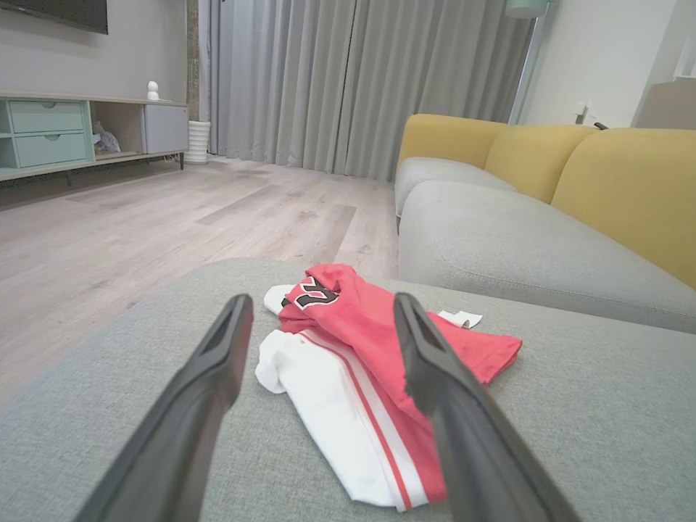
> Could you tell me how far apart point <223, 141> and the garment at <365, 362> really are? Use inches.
Approximately 154.4 in
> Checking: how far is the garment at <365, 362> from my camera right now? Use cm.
Approximately 23.1 cm
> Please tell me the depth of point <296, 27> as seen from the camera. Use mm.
Approximately 3292 mm
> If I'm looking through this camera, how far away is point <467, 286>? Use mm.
Approximately 663 mm
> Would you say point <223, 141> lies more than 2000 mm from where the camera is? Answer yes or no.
Yes
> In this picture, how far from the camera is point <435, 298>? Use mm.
Approximately 437 mm
